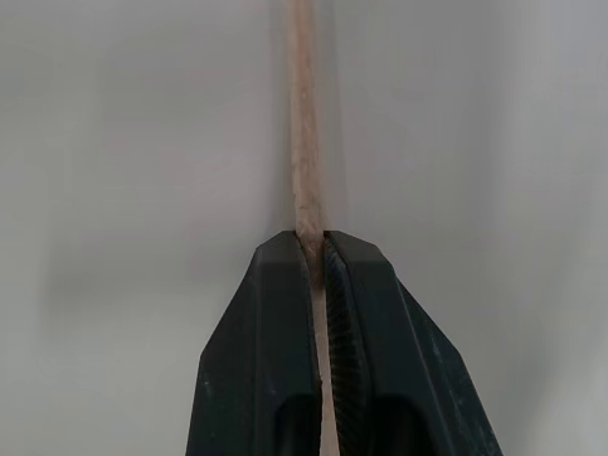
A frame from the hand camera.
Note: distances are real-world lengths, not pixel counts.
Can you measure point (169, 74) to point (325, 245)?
1.8 inches
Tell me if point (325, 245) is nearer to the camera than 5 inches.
Yes
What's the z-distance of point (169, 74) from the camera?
3.7 inches
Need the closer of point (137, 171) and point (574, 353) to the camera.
Point (137, 171)
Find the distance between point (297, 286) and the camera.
2.8 inches
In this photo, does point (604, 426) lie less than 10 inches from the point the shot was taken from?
Yes
